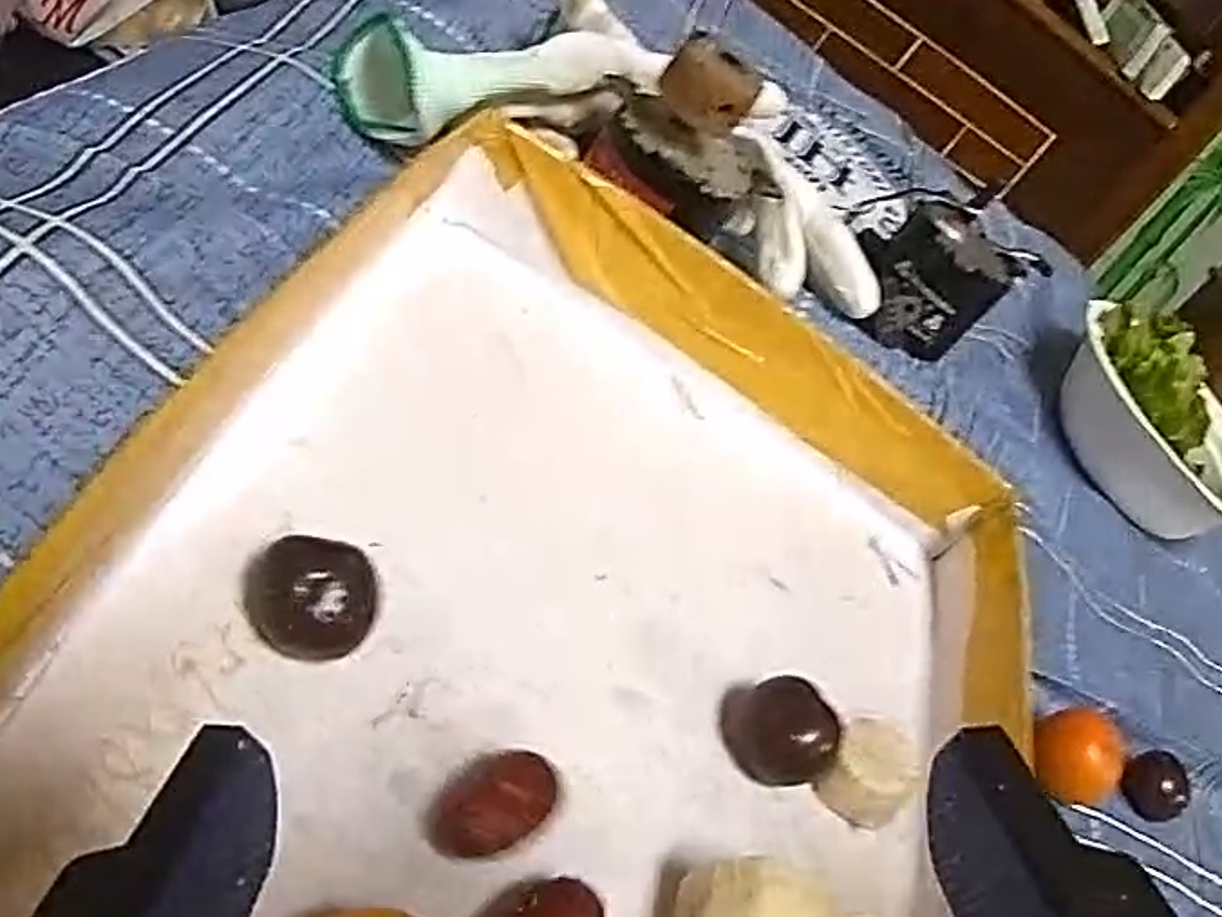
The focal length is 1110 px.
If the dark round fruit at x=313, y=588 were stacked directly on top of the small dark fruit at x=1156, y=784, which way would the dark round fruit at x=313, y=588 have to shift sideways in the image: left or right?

right

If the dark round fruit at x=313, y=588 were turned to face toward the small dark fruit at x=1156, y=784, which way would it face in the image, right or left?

right

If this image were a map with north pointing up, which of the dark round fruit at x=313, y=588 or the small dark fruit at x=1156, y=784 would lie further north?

the dark round fruit

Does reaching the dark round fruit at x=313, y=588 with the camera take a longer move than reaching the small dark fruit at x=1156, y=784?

no

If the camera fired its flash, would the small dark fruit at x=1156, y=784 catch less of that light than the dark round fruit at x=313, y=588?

yes

